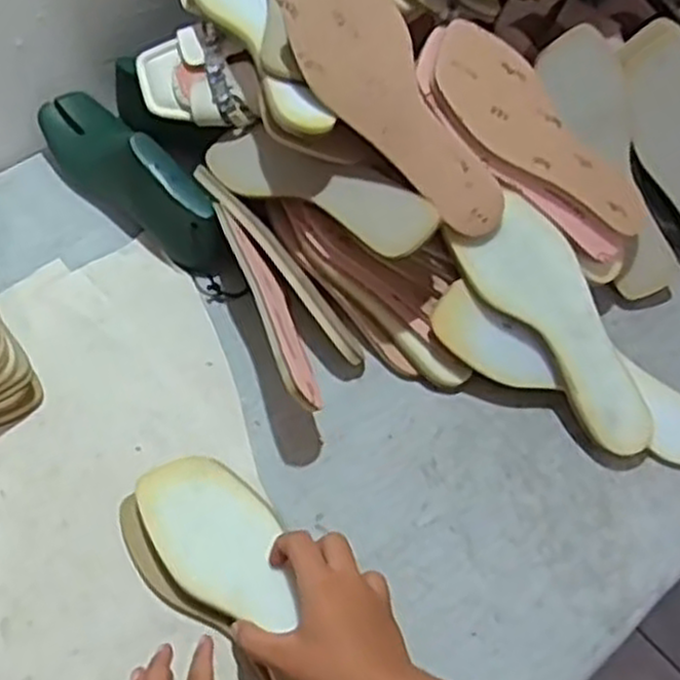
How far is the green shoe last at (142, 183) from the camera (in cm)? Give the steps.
Endpoints: (39, 109), (223, 246)
True size ≈ 22.0 cm
Apparent size = sqrt((223 - 39)^2 + (246 - 109)^2) = 229 px
Focal length ≈ 790 px
Distance from the camera = focal length * true size / apparent size = 790 * 22.0 / 229 = 75.9 cm
